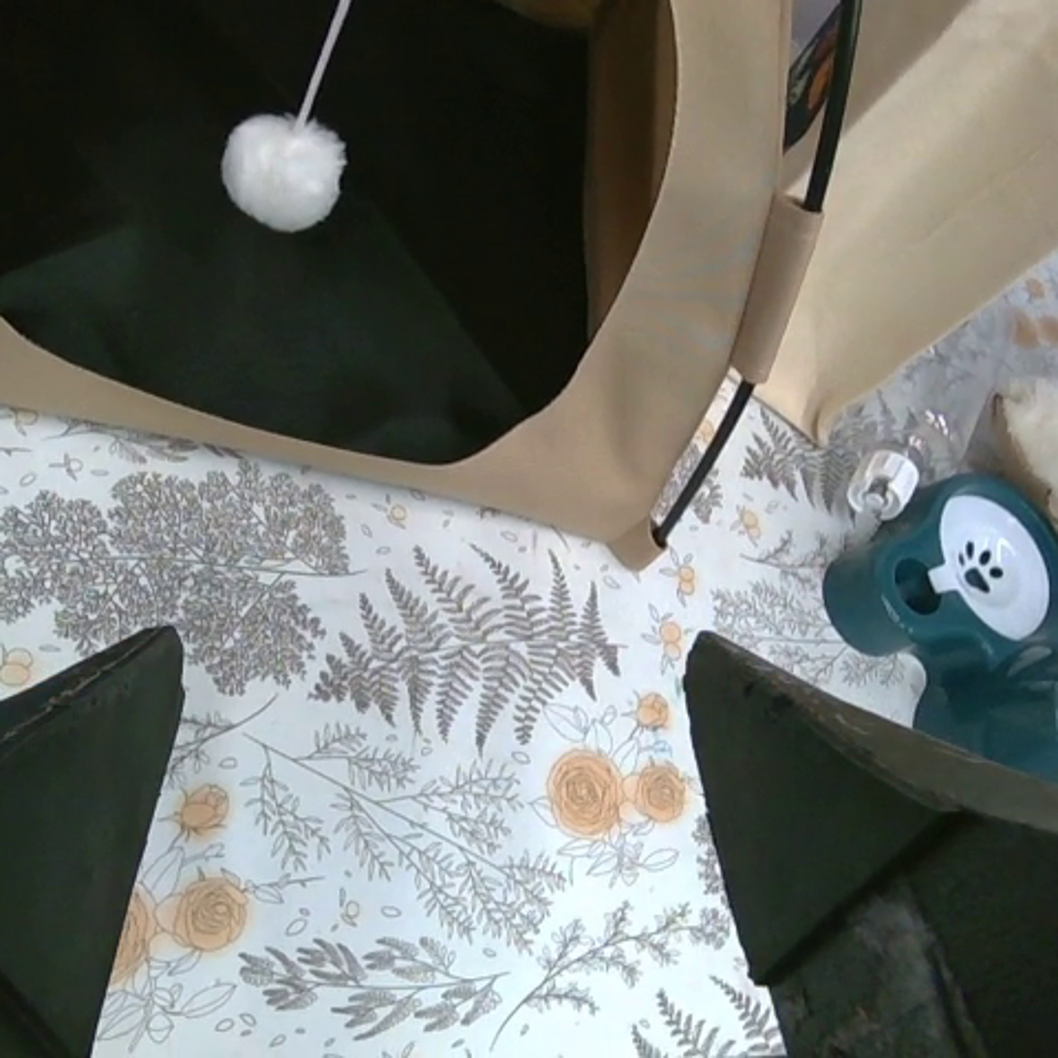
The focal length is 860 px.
What's the pom-pom's width, in centimetres? Leave out the unit.

4.0

the depth at the pom-pom, in centimetres? Leave out the unit.

28.5

